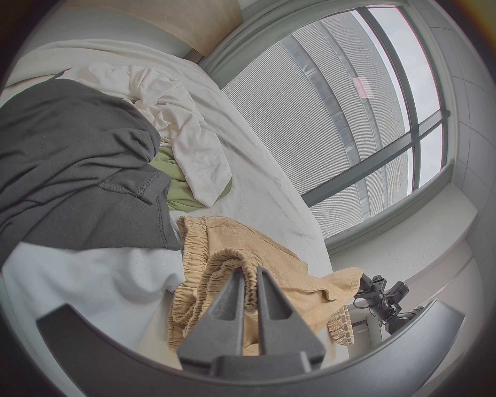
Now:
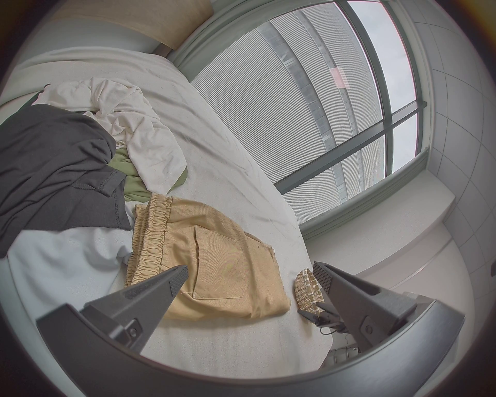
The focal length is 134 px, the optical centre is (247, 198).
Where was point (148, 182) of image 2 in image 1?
[195, 189]
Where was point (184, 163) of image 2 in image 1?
[229, 170]
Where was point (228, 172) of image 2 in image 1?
[265, 183]
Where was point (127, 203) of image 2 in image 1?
[171, 214]
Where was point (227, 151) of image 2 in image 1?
[261, 161]
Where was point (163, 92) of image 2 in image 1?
[200, 95]
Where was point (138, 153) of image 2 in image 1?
[184, 154]
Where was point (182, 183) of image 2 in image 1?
[227, 193]
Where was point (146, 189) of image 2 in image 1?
[192, 197]
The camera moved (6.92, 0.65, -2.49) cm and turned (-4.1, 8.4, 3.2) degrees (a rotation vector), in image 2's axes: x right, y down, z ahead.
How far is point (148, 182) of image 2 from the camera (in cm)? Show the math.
Match in image 1: (195, 189)
Lens distortion: too large to triangulate
Depth ≈ 20.0 cm
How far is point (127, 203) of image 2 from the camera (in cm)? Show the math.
Match in image 1: (171, 214)
Lens distortion: too large to triangulate
Depth ≈ 16.8 cm
